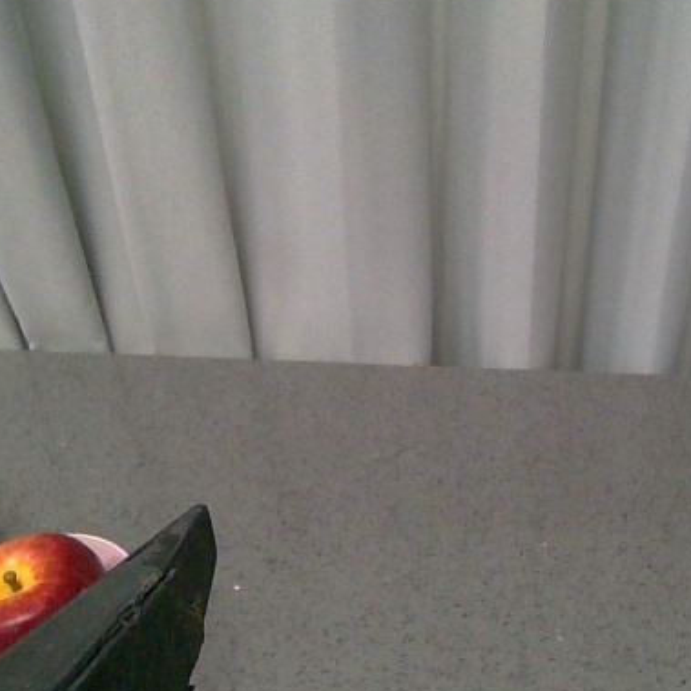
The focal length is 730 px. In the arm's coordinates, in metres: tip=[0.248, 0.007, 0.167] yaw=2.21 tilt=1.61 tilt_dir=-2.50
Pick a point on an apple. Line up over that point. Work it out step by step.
Apple: at (26, 578)
Spot straight below the gripper: below the picture
Offset right in the picture ≈ -0.220 m
Offset up in the picture ≈ 0.187 m
Picture right, in the arm's axes = (cos(yaw), sin(yaw)) = (cos(2.21), sin(2.21)) = (-0.597, 0.803)
Picture up, in the arm's axes = (-sin(yaw), cos(yaw)) = (-0.803, -0.597)
Move = offset right × picture right + offset up × picture up = -0.220 × (-0.597, 0.803) + 0.187 × (-0.803, -0.597) = (-0.019, -0.288) m
Goal = tip + move = (0.248, 0.007) + (-0.019, -0.288) = (0.229, -0.281) m
Length of the move = √((-0.019)² + (-0.288)²) = 0.289 m
Lined up before moving (within 0.02 m)? 0.289 ≥ 0.02, so no
